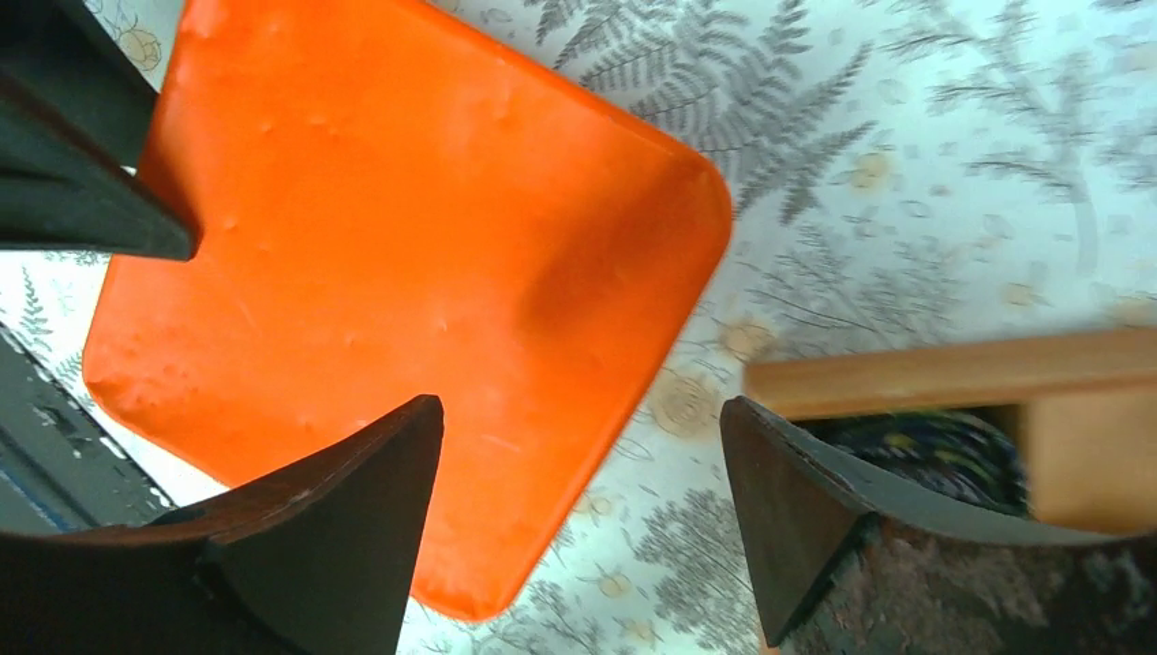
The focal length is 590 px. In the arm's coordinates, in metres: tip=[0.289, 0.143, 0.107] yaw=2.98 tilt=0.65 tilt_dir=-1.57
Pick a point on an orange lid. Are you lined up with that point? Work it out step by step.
Orange lid: pixel (464, 232)
Spot straight below the gripper: (600, 358)
Gap right in the picture ≈ -0.044 m
Gap up in the picture ≈ 0.040 m
Picture right, in the arm's axes = (cos(yaw), sin(yaw)) = (cos(2.98), sin(2.98)) = (-0.987, 0.161)
Picture up, in the arm's axes = (-sin(yaw), cos(yaw)) = (-0.161, -0.987)
Move = gap right · picture right + gap up · picture up = -0.044 · (-0.987, 0.161) + 0.040 · (-0.161, -0.987) = (0.037, -0.047) m
Goal = tip + move = (0.289, 0.143) + (0.037, -0.047) = (0.326, 0.096) m
Length of the move = √(0.037² + (-0.047)²) = 0.060 m
Lined up (within 0.02 m)? 0.060 ≥ 0.02, so no
